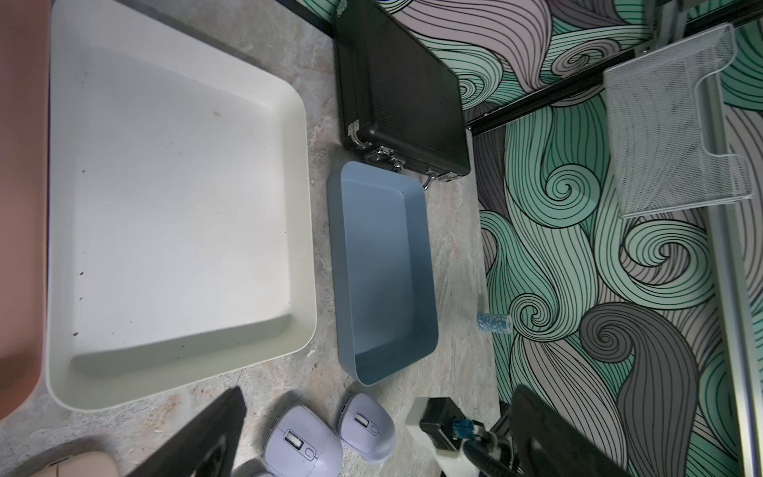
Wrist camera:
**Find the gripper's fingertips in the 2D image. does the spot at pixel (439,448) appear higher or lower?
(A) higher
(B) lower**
(B) lower

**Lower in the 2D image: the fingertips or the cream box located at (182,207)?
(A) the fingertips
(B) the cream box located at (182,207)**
(A) the fingertips

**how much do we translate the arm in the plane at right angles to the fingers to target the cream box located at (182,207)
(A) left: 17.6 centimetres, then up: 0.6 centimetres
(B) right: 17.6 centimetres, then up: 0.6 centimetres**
(A) left: 17.6 centimetres, then up: 0.6 centimetres

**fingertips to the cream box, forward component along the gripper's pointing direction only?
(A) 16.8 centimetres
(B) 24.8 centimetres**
(A) 16.8 centimetres

